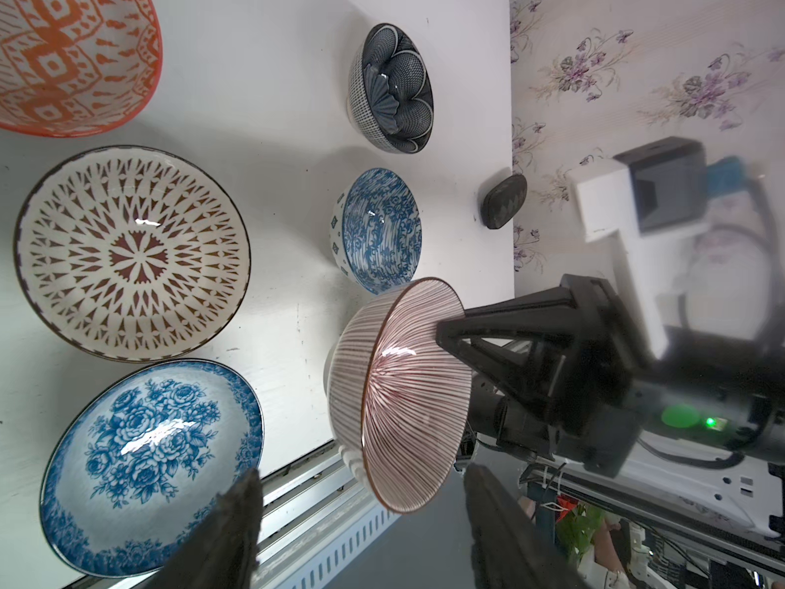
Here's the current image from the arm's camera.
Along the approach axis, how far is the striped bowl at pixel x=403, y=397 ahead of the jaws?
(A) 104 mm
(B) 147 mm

(A)

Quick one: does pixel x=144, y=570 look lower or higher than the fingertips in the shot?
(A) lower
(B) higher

(A)

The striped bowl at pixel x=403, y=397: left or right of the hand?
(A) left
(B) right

(B)

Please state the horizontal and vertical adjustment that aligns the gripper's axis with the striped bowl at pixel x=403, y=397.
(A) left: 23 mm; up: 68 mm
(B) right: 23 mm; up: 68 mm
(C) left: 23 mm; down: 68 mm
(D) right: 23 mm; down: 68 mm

(D)

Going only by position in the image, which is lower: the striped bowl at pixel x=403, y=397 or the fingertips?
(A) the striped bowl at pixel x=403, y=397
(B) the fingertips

(B)

